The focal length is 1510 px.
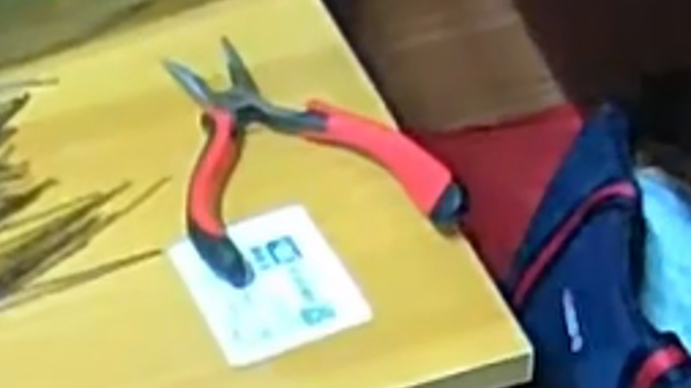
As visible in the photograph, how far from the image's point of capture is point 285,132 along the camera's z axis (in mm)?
547

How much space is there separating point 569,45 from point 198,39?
769 mm

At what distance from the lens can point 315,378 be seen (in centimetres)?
47.3

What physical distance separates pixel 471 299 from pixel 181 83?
0.154m

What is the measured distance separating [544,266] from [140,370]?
19.76 inches

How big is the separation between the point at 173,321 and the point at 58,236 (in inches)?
2.32

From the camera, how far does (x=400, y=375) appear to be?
47.4cm

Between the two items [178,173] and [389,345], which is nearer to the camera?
[389,345]

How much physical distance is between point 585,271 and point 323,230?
0.405 m

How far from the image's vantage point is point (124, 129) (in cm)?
56.1

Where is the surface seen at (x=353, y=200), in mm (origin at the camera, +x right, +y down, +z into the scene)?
(3, 2, 524)

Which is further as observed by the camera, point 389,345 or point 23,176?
point 23,176

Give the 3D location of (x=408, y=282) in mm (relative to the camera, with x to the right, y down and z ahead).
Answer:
(21, 29, 498)

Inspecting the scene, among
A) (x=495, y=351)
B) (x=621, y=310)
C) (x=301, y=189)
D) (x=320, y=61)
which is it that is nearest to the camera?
(x=495, y=351)

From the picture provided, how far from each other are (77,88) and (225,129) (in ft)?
0.238

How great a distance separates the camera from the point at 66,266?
0.510 metres

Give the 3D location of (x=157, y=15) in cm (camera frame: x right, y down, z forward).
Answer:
(-7.6, -7.2, 61.4)

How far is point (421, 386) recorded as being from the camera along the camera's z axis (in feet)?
1.558

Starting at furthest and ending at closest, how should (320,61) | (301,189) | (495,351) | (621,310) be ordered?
1. (621,310)
2. (320,61)
3. (301,189)
4. (495,351)

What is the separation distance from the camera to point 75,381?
0.478 meters

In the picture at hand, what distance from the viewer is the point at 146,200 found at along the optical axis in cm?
53.1

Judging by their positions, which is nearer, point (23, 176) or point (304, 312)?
point (304, 312)

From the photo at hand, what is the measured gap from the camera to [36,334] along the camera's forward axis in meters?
0.489
